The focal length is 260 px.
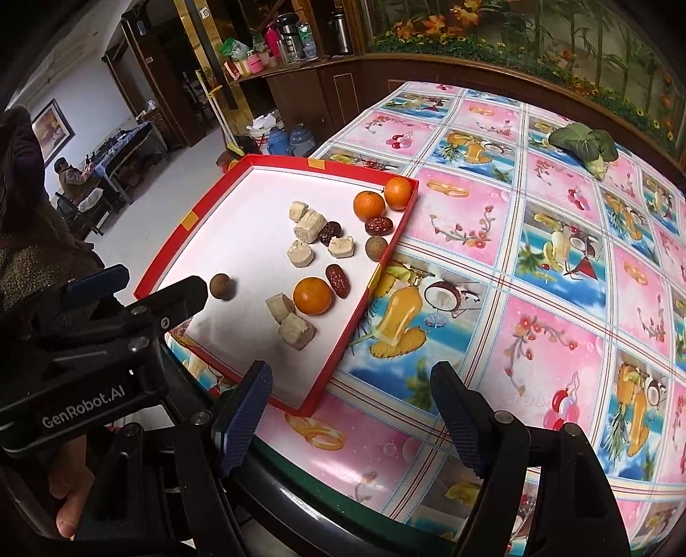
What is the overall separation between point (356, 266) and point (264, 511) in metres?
0.239

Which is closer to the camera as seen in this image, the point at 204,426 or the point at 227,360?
the point at 204,426

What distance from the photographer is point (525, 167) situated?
29.8cm

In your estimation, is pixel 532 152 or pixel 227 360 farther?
pixel 532 152

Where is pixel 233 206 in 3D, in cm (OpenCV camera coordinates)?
(-16.1, -12.2, 32.5)

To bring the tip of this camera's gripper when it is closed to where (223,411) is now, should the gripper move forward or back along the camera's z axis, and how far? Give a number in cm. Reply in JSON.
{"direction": "back", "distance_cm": 5.2}

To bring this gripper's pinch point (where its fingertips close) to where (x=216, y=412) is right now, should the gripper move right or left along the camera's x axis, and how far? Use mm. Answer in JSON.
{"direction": "left", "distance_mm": 48}

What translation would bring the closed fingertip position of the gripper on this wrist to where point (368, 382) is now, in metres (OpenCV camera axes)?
(0.014, 0.033, 0.072)

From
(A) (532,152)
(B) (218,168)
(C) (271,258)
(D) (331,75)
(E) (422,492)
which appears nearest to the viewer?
(E) (422,492)

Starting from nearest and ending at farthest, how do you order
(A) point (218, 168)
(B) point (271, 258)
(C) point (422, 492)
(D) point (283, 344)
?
(C) point (422, 492), (D) point (283, 344), (B) point (271, 258), (A) point (218, 168)

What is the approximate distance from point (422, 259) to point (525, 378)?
0.147 meters

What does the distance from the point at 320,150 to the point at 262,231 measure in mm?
177

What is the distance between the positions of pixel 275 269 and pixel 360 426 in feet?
0.555

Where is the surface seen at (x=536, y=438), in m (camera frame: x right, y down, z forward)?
(0.064, 0.049, 0.063)

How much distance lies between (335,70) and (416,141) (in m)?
1.187

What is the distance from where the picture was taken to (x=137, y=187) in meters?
2.489

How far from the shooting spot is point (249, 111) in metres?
1.585

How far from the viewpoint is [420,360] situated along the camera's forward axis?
0.663ft

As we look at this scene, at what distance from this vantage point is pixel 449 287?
0.751 feet

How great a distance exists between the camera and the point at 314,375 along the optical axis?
20.6cm

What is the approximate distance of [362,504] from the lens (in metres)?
0.152

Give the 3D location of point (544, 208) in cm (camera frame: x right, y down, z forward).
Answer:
(24.8, -11.0, 25.5)

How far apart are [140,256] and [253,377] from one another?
7.579ft

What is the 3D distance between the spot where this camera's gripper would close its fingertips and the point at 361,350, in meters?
0.087

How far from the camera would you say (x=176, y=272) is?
28.6 cm

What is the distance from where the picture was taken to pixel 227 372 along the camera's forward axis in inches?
7.80

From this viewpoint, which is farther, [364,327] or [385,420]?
[364,327]
